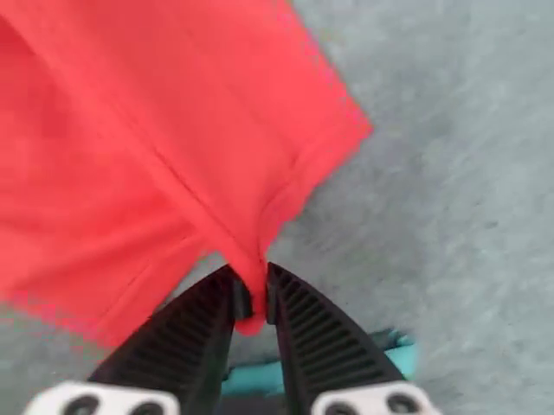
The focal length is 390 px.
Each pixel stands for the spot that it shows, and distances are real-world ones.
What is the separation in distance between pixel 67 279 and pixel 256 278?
0.313ft

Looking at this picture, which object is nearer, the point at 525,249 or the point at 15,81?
the point at 15,81

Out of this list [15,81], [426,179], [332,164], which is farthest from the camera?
[426,179]

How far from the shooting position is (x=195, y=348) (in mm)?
91

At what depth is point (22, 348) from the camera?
181 millimetres

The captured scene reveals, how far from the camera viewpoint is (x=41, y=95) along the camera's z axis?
0.155m

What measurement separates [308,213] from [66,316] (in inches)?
4.89

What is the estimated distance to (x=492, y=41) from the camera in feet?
0.728

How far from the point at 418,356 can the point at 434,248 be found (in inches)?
3.12

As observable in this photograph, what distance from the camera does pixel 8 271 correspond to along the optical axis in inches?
6.32

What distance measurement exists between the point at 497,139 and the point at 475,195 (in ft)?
0.119

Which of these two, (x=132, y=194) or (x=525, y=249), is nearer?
(x=132, y=194)

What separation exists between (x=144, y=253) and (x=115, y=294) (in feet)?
0.074

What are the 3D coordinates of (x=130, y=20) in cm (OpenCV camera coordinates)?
(-6.0, -7.2, 15.0)

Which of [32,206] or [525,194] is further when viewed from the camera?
[525,194]

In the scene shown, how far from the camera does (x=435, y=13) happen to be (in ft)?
0.674

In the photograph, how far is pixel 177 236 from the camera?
180mm

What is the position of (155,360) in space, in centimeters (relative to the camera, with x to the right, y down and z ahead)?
(-2.8, 3.3, 8.5)

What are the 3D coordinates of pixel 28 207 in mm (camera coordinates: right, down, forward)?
(-106, 0, 161)

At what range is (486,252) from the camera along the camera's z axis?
263mm

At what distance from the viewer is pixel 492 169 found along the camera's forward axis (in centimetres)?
24.6

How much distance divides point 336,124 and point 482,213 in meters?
0.127

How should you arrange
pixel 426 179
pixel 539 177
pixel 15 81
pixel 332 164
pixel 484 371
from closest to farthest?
pixel 15 81 → pixel 332 164 → pixel 426 179 → pixel 539 177 → pixel 484 371
